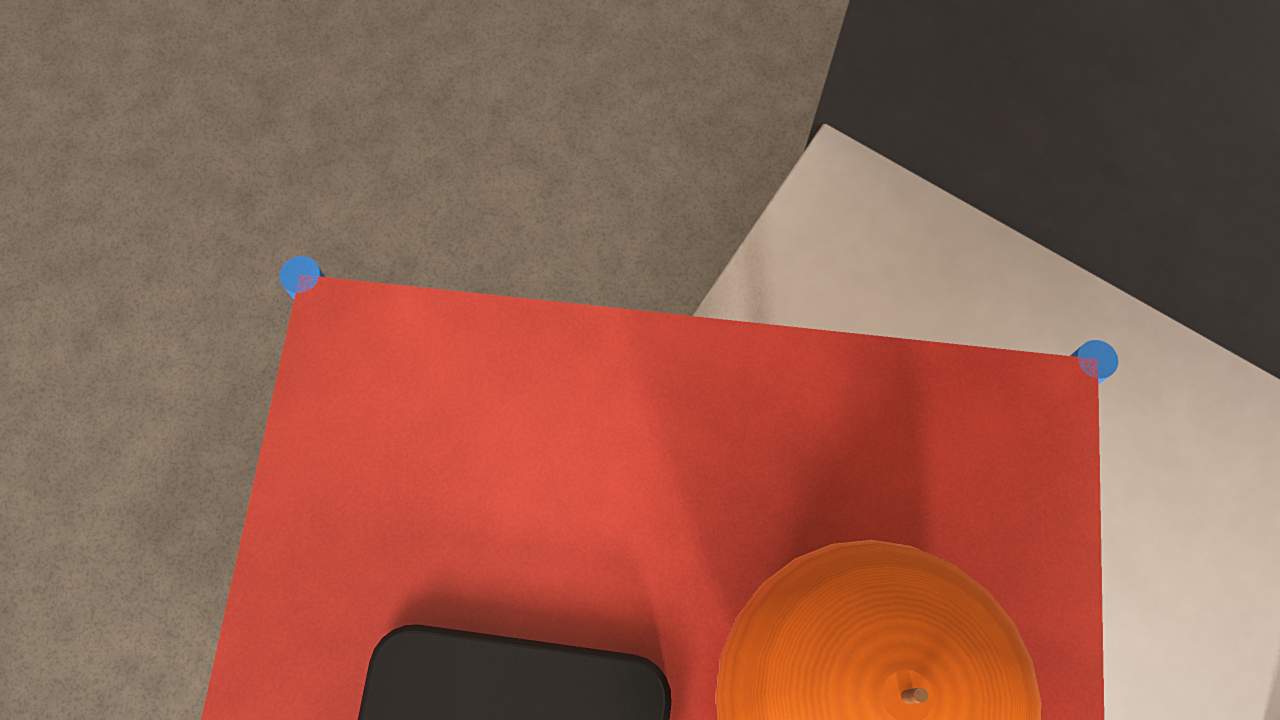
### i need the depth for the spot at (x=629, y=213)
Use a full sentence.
The spot at (x=629, y=213) is at a depth of 6.7 feet.

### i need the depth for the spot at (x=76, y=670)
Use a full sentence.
The spot at (x=76, y=670) is at a depth of 5.8 feet.

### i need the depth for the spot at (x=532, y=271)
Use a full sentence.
The spot at (x=532, y=271) is at a depth of 6.5 feet.

